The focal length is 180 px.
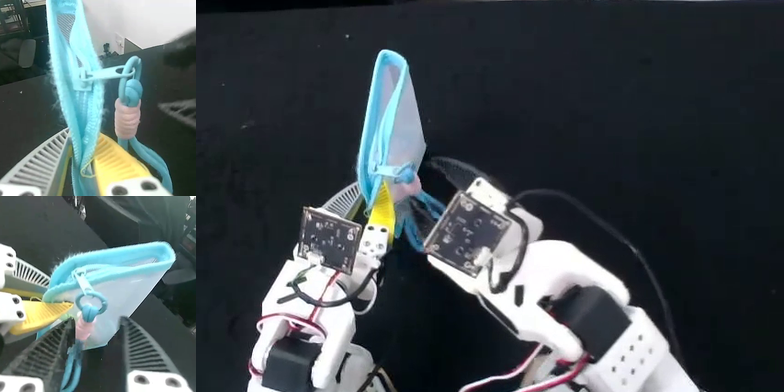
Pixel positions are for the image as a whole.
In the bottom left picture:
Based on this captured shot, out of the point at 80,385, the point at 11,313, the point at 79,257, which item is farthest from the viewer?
the point at 80,385

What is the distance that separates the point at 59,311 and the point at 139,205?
0.623 meters

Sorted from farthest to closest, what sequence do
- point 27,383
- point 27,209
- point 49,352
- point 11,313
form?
point 27,209 > point 11,313 > point 49,352 > point 27,383

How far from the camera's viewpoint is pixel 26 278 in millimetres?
172

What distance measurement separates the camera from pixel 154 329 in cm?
42.3

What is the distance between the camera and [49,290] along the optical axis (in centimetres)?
17.4

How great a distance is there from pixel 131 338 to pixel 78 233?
1.632 feet

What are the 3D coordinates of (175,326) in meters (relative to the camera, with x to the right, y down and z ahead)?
(0.189, 0.079, 0.461)

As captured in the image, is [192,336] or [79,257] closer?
[79,257]

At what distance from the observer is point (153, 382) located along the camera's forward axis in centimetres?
7.8

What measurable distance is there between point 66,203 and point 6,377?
2.193ft

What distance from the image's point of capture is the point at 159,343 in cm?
40.2

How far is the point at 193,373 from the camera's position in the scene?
0.388 m

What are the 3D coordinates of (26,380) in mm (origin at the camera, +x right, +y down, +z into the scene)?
(-28, 35, 74)

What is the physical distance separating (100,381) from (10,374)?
0.249m

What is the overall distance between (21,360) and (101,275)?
0.104 m

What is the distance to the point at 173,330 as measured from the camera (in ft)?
1.474

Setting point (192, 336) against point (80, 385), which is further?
point (192, 336)

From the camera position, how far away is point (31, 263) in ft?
1.312

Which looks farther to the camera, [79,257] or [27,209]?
[27,209]

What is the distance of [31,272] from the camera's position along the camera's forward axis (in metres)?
0.179

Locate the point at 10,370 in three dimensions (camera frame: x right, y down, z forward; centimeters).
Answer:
(-3.8, 3.3, 8.0)

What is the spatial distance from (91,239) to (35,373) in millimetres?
511
